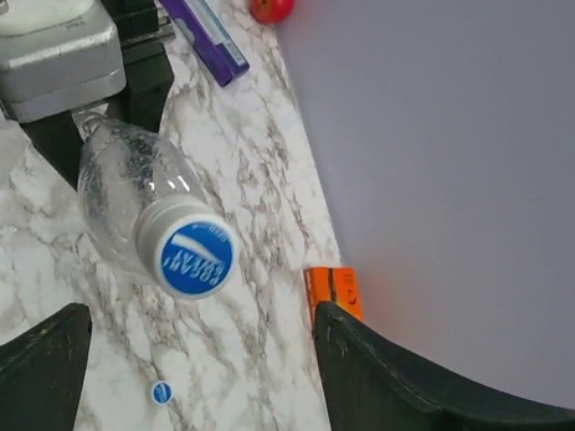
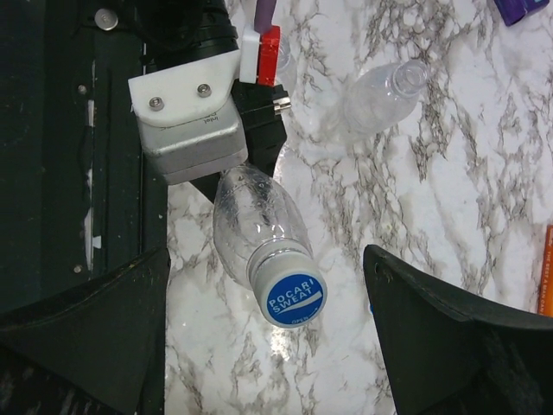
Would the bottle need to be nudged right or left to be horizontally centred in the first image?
Right.
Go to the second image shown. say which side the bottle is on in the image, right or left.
Right.
